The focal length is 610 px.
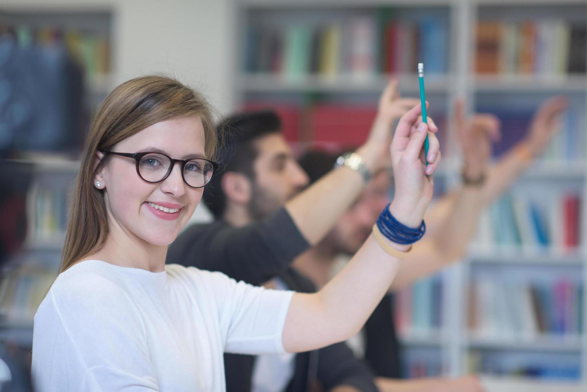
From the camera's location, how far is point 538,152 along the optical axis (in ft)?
7.93

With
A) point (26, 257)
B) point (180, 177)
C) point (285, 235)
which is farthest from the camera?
point (26, 257)

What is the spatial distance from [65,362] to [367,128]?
284 cm

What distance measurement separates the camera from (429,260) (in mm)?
2262

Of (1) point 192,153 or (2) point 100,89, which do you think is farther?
(2) point 100,89

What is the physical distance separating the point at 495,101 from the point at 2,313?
10.1ft

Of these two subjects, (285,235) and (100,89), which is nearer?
(285,235)

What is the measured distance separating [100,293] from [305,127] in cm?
282

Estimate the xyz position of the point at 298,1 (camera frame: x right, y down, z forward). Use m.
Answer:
(0.03, -1.12, 3.54)

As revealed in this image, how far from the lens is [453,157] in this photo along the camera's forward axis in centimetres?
347

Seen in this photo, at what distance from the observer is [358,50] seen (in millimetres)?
3590

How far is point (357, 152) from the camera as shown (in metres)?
1.53

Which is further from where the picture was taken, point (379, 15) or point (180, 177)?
point (379, 15)

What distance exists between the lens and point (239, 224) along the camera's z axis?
191 cm

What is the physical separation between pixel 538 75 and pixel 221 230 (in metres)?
2.54

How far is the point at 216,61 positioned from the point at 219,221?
6.53 feet

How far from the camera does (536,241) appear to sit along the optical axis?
3.43m

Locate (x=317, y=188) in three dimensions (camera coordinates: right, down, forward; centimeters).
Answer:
(6, -2, 150)

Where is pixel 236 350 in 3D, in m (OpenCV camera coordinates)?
(-0.10, 0.28, 1.13)

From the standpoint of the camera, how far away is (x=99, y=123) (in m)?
0.98

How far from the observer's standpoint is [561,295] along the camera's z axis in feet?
11.1

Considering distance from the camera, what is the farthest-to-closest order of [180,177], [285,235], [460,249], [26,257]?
[26,257] → [460,249] → [285,235] → [180,177]

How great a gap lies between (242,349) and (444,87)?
272 centimetres
